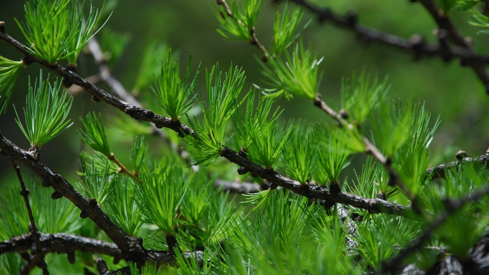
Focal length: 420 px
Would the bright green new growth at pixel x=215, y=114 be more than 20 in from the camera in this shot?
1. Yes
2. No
2
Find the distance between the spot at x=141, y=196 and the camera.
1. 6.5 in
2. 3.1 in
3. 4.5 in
1
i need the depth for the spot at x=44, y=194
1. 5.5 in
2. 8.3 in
2
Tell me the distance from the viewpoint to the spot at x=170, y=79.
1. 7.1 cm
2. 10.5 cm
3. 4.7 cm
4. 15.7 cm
4
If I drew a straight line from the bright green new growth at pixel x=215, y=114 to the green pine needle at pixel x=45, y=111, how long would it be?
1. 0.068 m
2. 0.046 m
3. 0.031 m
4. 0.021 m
1
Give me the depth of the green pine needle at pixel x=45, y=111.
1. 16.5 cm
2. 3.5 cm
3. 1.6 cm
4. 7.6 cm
1
